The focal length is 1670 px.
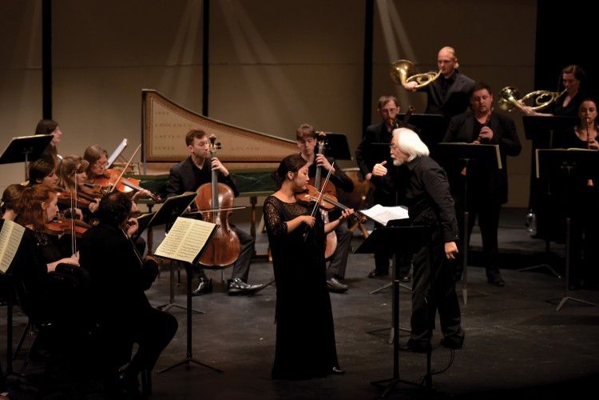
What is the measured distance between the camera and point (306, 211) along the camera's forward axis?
383 inches

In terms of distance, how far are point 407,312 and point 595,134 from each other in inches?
105

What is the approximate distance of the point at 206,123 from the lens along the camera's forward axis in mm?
15914

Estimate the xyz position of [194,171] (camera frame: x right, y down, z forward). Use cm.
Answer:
(-87, -23, 1381)

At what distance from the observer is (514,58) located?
21375mm

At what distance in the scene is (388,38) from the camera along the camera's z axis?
840 inches

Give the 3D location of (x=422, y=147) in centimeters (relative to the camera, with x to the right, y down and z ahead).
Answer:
(78, -33, 1062)

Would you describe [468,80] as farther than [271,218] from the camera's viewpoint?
Yes

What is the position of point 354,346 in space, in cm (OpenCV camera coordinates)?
(36, 96, 1100)

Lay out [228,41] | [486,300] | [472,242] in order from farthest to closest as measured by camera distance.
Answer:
1. [228,41]
2. [472,242]
3. [486,300]

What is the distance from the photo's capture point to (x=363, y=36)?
839 inches

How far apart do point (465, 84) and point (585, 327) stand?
389 centimetres

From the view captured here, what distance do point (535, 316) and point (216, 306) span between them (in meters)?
2.46

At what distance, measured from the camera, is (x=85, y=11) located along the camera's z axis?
768 inches

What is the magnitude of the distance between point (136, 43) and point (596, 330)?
968 cm

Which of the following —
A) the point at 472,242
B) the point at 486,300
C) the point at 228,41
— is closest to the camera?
the point at 486,300

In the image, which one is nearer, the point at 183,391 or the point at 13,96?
the point at 183,391

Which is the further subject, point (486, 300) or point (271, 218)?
point (486, 300)

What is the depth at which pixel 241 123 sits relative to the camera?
69.2 feet

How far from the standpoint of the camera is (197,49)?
67.5ft

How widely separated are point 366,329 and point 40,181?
99.4 inches

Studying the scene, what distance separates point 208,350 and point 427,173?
182cm

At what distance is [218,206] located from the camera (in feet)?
44.1
